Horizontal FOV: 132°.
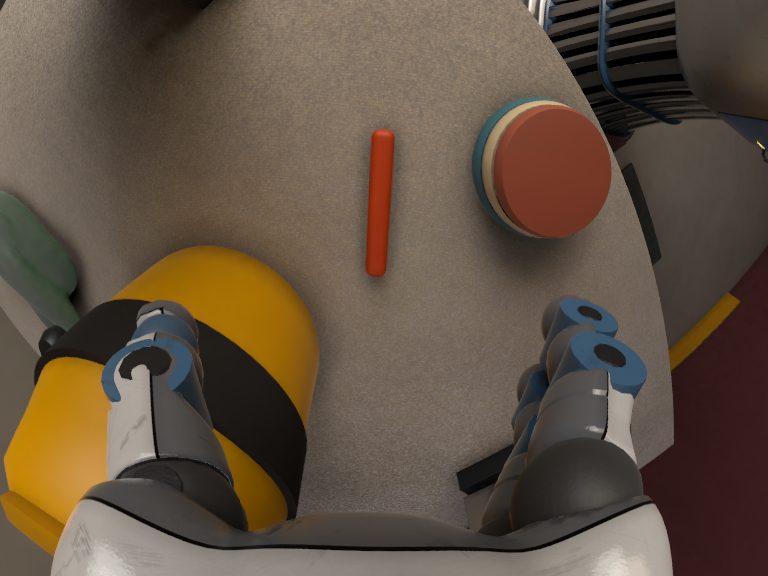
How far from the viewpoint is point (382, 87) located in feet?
0.907

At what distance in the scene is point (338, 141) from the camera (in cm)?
29.9

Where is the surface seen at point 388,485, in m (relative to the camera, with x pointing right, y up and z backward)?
(0.008, -0.371, -0.553)

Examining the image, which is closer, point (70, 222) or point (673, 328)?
point (70, 222)

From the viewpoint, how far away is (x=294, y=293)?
36.1cm

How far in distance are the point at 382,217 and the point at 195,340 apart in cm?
24.3

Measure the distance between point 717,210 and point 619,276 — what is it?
159.7 centimetres

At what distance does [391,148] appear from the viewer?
0.948ft

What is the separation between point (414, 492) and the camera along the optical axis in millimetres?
569

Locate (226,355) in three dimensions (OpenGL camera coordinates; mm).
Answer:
(-111, -48, -215)

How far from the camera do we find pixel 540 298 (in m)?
0.382

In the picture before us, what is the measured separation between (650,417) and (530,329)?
47.0 cm

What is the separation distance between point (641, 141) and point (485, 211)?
120.7 centimetres

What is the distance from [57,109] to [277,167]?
1.142 feet

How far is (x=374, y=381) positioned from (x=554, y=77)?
423 millimetres

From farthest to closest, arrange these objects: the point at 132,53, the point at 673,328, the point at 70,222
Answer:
the point at 673,328, the point at 70,222, the point at 132,53

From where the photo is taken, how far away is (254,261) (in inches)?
13.40

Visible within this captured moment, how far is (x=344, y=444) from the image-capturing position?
49.0 centimetres

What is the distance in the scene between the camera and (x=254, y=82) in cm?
26.7

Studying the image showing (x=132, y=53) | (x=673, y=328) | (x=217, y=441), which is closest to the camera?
(x=217, y=441)

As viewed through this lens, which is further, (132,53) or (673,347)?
(673,347)

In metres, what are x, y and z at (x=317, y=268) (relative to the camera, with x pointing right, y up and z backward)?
(-0.072, 0.021, -0.357)

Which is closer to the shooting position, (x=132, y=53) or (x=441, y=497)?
(x=132, y=53)
